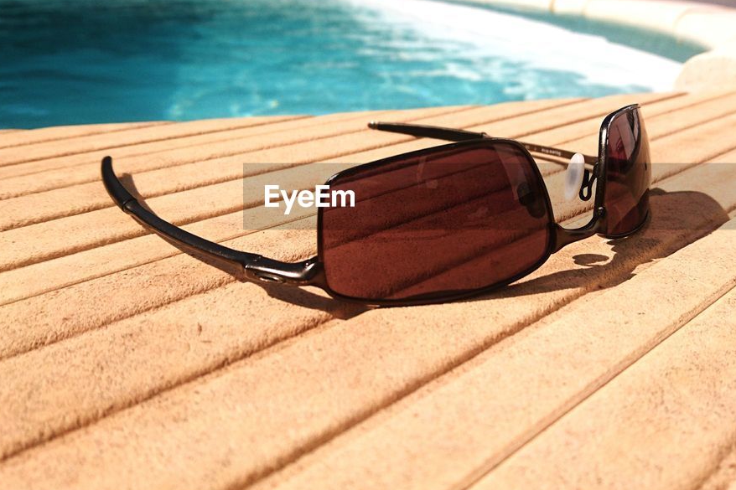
Q1. Which one's nearer, the sunglasses or the spot at (250, 405)?
A1. the spot at (250, 405)

Q2. Which one's nearer, the spot at (371, 253) or the spot at (552, 375)?
A2. the spot at (552, 375)

Q3. quick q: the spot at (613, 196) under 6.4 inches from the cam? Return a boolean.
A3. false

Q4. How far does the sunglasses at pixel (445, 215) sit from the spot at (613, 196)? [inches]
A4. 2.4 inches

